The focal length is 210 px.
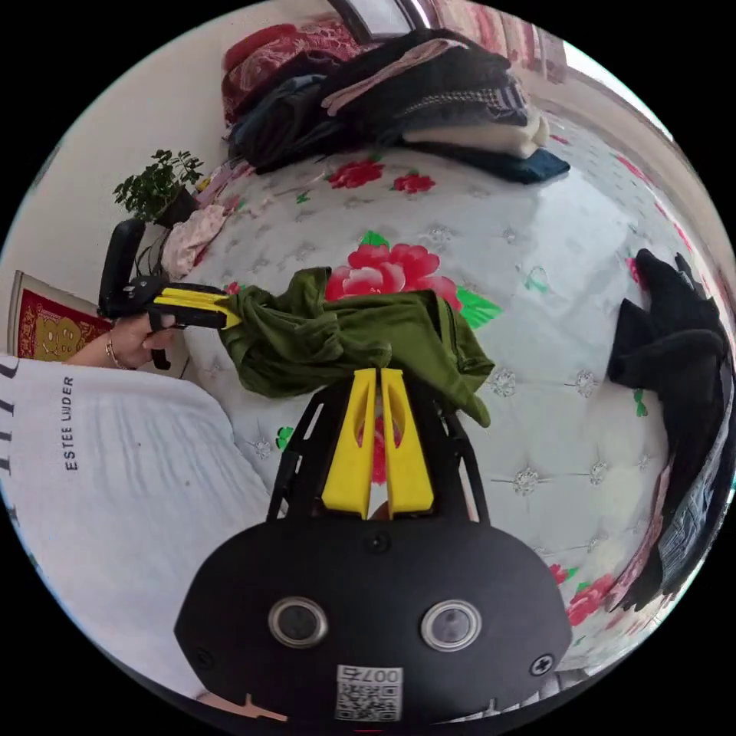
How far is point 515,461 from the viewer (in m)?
0.236

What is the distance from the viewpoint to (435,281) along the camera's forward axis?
1.029ft

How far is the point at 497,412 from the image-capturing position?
255 millimetres

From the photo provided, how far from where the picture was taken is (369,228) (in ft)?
1.232

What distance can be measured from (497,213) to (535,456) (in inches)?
16.99

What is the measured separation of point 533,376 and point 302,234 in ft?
1.758

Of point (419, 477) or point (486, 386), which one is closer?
point (419, 477)

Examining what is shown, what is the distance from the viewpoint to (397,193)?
378 mm

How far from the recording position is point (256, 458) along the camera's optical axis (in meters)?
0.347

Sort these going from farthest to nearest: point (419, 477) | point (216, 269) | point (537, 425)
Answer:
point (216, 269) > point (537, 425) > point (419, 477)

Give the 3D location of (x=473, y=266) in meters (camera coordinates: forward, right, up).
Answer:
(0.300, 0.175, 0.175)

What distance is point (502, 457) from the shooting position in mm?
243

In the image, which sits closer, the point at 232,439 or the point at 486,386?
the point at 486,386

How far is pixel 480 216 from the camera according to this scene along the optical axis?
0.312 metres

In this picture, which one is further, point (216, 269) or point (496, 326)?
point (216, 269)

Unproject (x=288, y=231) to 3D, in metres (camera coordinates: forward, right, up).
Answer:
(0.451, -0.193, 0.359)

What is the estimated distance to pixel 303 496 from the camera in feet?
0.196

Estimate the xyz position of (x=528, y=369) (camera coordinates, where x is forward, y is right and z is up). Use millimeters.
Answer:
(251, 227, 7)

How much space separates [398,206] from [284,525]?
51.3 cm

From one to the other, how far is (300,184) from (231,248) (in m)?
0.295

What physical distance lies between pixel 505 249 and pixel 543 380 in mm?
228

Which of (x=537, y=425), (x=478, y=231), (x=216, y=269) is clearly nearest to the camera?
(x=537, y=425)

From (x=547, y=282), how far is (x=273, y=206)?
0.732 meters
